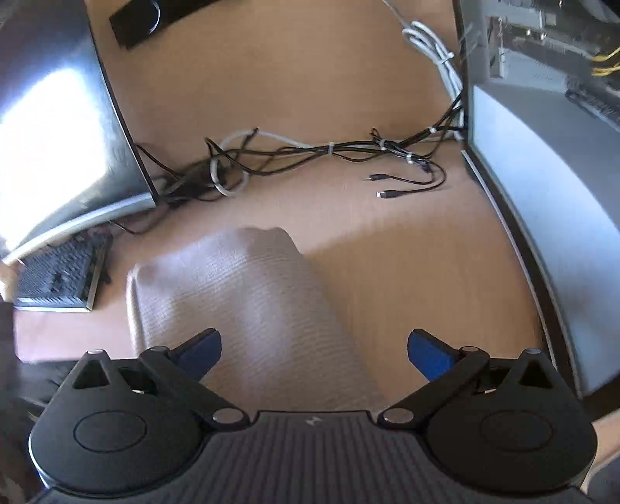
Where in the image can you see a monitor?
(58, 136)

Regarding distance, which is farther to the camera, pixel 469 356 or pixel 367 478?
pixel 469 356

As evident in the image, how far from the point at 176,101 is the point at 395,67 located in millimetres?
331

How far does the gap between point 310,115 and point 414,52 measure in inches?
6.84

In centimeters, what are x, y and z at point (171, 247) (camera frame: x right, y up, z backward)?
(-17.0, 2.8, -31.2)

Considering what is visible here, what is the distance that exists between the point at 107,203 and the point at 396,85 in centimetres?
40.9

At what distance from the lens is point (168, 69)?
32.2 centimetres

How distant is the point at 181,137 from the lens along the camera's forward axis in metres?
0.418

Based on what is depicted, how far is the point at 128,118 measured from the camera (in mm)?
388

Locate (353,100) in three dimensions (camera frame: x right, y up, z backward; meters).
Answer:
(0.050, 0.236, -0.356)

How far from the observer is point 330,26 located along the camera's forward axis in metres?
0.274

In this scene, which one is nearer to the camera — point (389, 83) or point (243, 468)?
point (243, 468)

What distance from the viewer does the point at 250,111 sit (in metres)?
0.379

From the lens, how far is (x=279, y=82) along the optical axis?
1.127ft

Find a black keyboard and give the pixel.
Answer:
[58, 280]

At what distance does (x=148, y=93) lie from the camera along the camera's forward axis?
35.2cm

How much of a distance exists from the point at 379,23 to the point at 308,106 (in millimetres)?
157

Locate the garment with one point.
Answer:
(248, 302)

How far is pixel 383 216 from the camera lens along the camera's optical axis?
0.951ft

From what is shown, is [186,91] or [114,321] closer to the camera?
[114,321]
